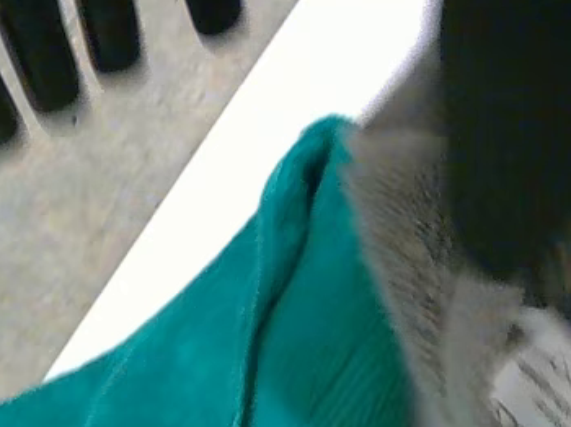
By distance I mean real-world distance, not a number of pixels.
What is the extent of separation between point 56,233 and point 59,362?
109 mm

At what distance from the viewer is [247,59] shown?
0.560m

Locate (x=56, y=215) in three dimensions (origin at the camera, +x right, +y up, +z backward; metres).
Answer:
(-0.189, -0.002, -0.510)

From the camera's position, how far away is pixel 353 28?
424 millimetres

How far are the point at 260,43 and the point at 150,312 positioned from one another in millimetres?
268

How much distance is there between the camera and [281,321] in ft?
0.809

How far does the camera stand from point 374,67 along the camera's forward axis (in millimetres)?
364

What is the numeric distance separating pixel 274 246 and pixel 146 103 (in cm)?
30.9

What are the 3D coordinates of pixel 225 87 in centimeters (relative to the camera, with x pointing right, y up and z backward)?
(-5.2, 11.0, -55.5)

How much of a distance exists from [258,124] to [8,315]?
0.259 metres

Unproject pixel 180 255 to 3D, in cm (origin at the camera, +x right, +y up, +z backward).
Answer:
(-7.2, -2.9, -43.5)

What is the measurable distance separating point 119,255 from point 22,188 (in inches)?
3.91

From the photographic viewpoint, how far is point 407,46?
348mm

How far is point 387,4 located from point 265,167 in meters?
0.124

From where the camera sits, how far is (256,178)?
40.5 cm

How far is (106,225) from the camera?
0.529 m

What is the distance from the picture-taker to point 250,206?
38.8cm

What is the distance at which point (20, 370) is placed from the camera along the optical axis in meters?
0.516
